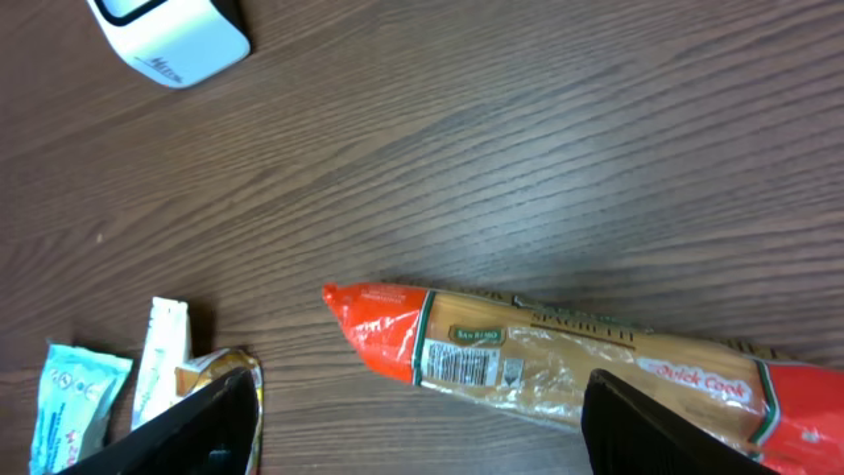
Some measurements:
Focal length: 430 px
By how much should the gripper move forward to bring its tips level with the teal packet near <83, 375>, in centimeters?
~20.4 cm

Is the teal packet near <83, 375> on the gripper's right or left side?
left

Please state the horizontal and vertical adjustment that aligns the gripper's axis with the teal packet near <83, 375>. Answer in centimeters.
left: 28.5 cm, down: 18.6 cm

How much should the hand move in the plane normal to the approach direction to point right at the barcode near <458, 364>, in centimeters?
right: 2.2 cm, down: 9.7 cm

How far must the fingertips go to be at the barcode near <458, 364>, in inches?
~6.1 in

